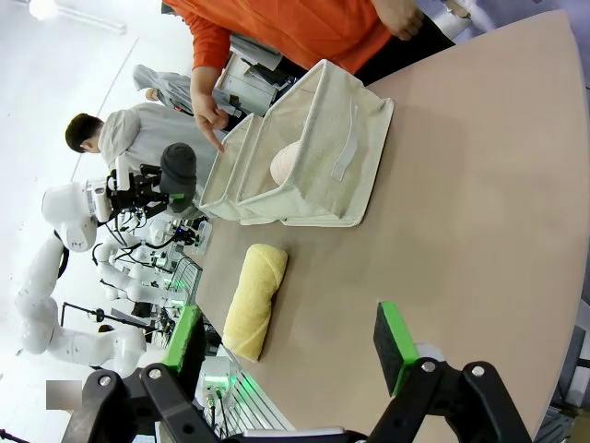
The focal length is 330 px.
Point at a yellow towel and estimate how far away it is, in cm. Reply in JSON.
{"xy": [253, 299], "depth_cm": 59.8}
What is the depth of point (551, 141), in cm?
24.3
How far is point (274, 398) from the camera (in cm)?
52.1
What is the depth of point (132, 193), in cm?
67.9
